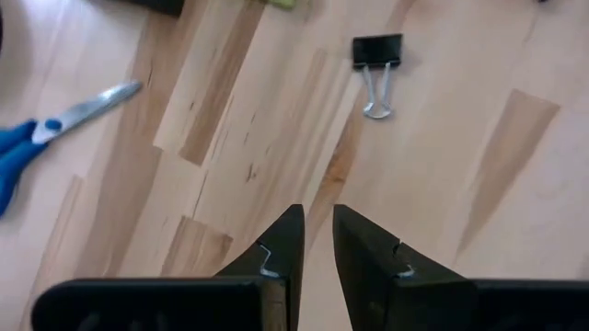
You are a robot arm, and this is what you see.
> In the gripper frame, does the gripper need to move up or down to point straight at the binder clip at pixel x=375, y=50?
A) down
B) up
B) up
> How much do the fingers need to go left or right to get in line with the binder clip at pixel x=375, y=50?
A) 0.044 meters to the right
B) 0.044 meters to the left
A) 0.044 meters to the right
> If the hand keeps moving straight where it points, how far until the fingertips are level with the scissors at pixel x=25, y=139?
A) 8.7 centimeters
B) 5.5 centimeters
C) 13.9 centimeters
C) 13.9 centimeters
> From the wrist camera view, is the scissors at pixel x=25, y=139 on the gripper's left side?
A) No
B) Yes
B) Yes
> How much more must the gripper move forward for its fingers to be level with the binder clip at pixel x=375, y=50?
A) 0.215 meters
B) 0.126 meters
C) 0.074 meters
B) 0.126 meters
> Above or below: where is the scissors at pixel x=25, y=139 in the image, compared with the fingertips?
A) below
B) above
B) above
